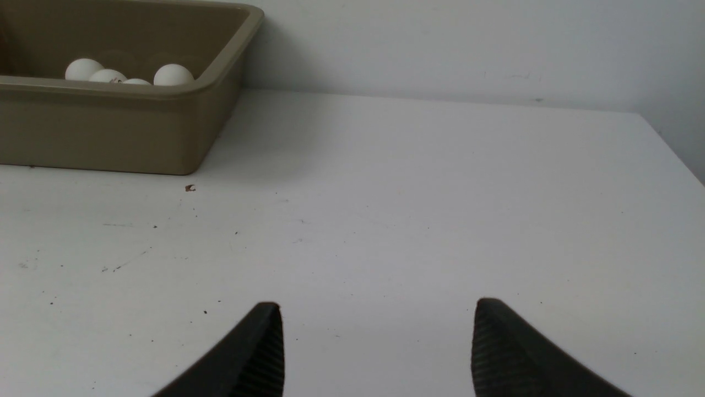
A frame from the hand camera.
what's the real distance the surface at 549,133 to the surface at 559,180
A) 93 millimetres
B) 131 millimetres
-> A) 93 millimetres
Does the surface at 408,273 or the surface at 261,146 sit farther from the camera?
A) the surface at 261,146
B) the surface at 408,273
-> A) the surface at 261,146
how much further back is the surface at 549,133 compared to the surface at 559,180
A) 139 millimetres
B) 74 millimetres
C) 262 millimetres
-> B) 74 millimetres
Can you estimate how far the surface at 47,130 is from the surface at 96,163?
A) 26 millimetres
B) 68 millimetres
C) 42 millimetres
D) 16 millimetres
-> C) 42 millimetres
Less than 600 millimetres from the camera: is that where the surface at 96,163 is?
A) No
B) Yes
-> B) Yes
